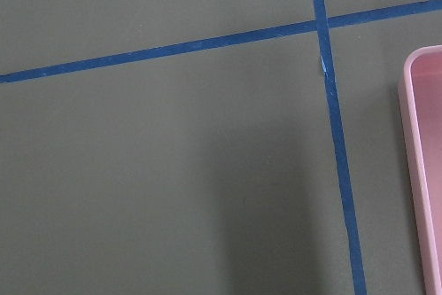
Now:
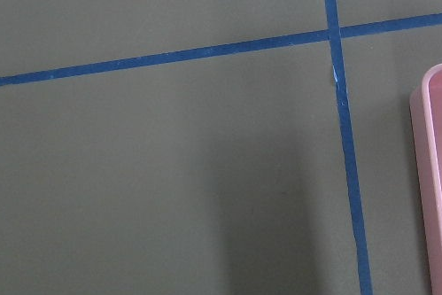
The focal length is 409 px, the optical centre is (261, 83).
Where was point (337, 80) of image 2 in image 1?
[325, 70]
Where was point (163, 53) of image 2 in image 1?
[153, 48]
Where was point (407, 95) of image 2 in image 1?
[394, 83]
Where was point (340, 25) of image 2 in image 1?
[327, 15]
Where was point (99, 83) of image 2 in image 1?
[91, 79]
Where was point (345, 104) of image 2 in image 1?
[333, 93]
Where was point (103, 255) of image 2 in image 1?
[98, 249]
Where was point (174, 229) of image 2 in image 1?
[168, 222]
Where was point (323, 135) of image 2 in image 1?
[313, 125]
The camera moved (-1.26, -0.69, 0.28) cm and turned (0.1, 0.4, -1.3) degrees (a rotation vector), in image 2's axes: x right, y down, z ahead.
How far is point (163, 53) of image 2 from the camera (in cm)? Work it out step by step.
In image 1: (153, 48)
Lens distortion: small
Without the rotation = (153, 48) rotated by (-0.1, -0.4, 1.3) degrees = (151, 46)
Disparity in x = 151 - 163 = -12 px
Pixels from centre = 151 - 261 = -110 px
Depth = (focal length * move right - pixels from centre * move ahead) / disparity = (409 * (-1.26) - (-110) * 0.28) / (-12) = (-515.34 - (-30.8)) / (-12) = -484.54 / (-12) = 40.4 cm
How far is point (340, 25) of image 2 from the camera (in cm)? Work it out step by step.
In image 1: (327, 15)
Lens distortion: small
Without the rotation = (327, 15) rotated by (-0.1, -0.4, 1.3) degrees = (326, 17)
Disparity in x = 326 - 340 = -14 px
Pixels from centre = 326 - 261 = 65 px
Depth = (focal length * move right - pixels from centre * move ahead) / disparity = (409 * (-1.26) - 65 * 0.28) / (-14) = (-515.34 - 18.2) / (-14) = -533.54 / (-14) = 38.1 cm
